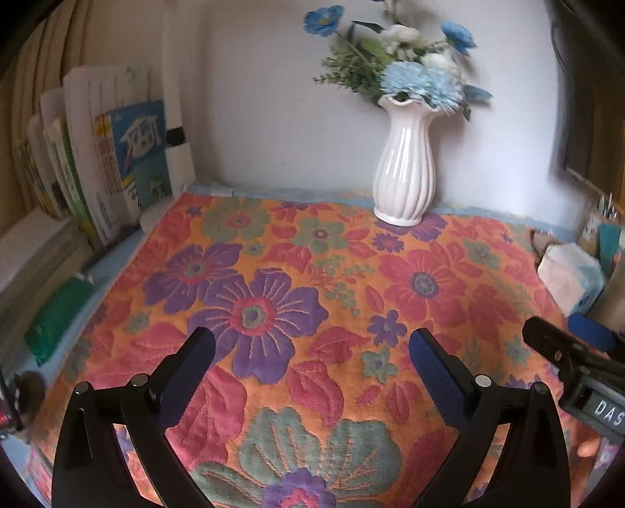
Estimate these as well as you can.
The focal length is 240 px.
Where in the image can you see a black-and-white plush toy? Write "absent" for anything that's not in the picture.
absent
